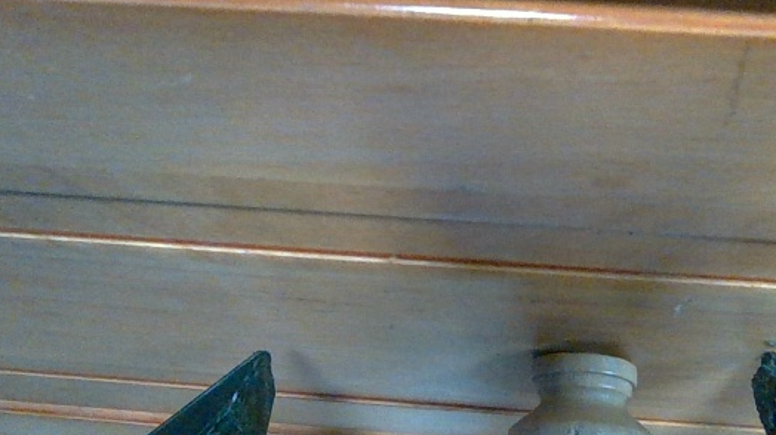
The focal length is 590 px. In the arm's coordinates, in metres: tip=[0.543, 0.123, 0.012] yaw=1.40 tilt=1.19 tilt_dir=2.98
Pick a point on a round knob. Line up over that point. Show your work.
Round knob: at (581, 420)
Spot straight below the gripper: (501, 365)
Offset right in the image: about 0.012 m
Offset up in the image: about -0.010 m
Image right, in the arm's axes = (cos(yaw), sin(yaw)) = (cos(1.40), sin(1.40)) = (0.170, 0.985)
Image up, in the arm's axes = (-sin(yaw), cos(yaw)) = (-0.985, 0.170)
Move = offset right * image right + offset up * image up = 0.012 * (0.170, 0.985) + (-0.010) * (-0.985, 0.170) = (0.012, 0.010) m
Goal = tip + move = (0.543, 0.123) + (0.012, 0.010) = (0.555, 0.133) m
Length of the move = sqrt(0.012^2 + 0.010^2) = 0.016 m
Lined up to begin with (within 0.02 m)? 0.016 < 0.02, so yes
